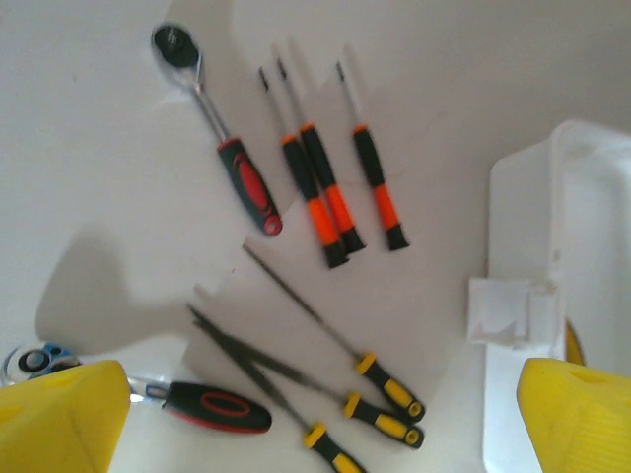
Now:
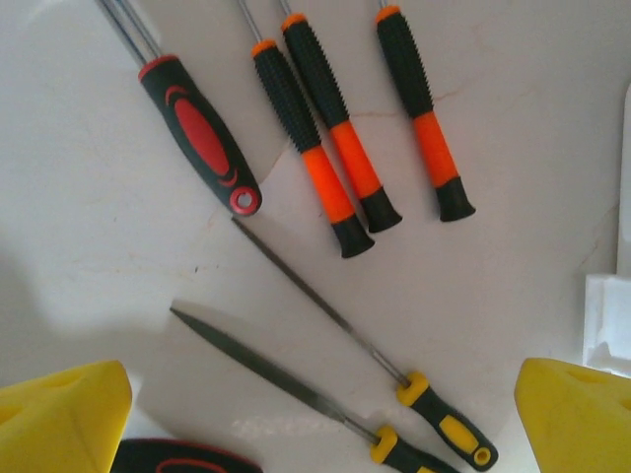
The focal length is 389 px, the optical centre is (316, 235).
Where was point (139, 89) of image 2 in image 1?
[215, 155]
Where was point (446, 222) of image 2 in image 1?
[392, 250]
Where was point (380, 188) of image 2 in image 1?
[352, 227]
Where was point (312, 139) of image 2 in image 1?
[314, 193]
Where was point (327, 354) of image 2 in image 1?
[314, 335]
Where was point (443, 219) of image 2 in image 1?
[390, 248]
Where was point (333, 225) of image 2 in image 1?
[324, 247]
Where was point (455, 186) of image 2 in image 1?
[398, 229]
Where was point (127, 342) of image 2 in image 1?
[182, 316]
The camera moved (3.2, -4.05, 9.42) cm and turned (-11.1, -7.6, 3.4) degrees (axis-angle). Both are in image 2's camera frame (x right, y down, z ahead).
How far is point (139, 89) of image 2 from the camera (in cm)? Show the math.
Match in image 1: (215, 155)
Lens distortion: small
With the camera's turn undone = (215, 155) rotated by (11.1, 7.6, -3.4) degrees = (257, 80)
Disparity in x = 257 - 139 = 118 px
Pixels from centre = 257 - 316 = -59 px
Depth = (focal length * move right - pixels from centre * move ahead) / disparity = (389 * 3.2 - (-59) * 9.42) / 118 = (1244.8 - (-555.78)) / 118 = 1800.58 / 118 = 15.3 cm
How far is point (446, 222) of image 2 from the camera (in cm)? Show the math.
Match in image 1: (392, 250)
Lens distortion: small
With the camera's turn undone = (392, 250) rotated by (11.1, 7.6, -3.4) degrees = (447, 167)
Disparity in y = 167 - 222 = -55 px
Pixels from centre = 167 - 235 = -68 px
Depth = (focal length * move down - pixels from centre * move ahead) / disparity = (389 * (-4.05) - (-68) * 9.42) / (-55) = (-1575.45 - (-640.56)) / (-55) = -934.89 / (-55) = 17.0 cm
